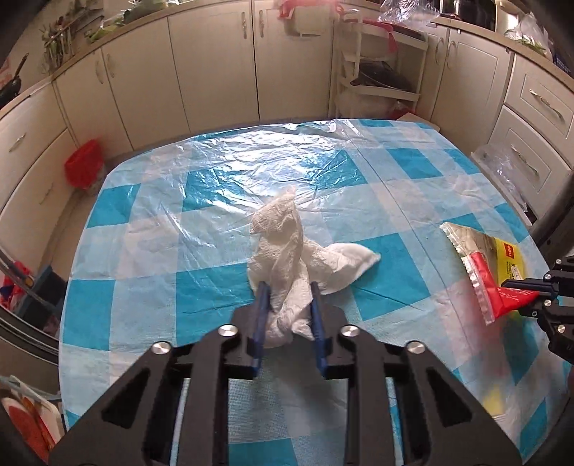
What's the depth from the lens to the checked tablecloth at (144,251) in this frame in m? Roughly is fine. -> roughly 0.15m
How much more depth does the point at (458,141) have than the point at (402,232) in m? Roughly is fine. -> roughly 0.48m
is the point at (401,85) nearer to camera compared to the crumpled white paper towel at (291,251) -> nope
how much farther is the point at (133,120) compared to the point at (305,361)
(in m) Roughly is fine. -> roughly 0.74m
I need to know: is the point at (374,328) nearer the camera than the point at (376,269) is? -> yep
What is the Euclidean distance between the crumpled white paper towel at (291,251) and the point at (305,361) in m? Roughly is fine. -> roughly 0.06m
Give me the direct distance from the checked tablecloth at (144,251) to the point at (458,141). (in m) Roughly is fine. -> roughly 1.03m
